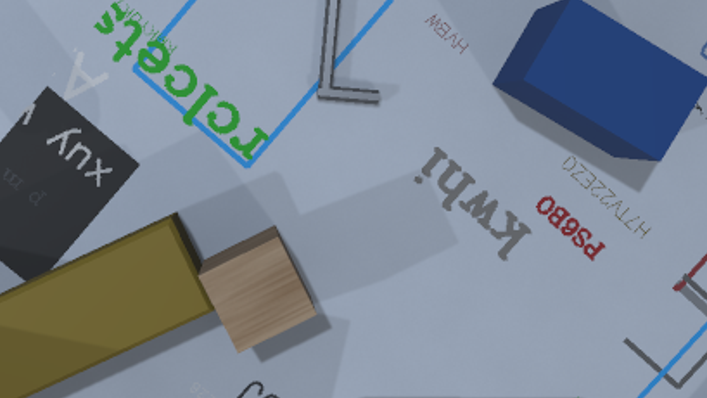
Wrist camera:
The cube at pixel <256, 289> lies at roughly 18.8 centimeters from the camera.
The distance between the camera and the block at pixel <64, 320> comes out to 18.7 centimeters.
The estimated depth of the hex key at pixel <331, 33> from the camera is 20.3 centimeters.
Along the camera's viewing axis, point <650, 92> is 19.4 centimeters out.
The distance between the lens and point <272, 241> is 18.7 centimeters.
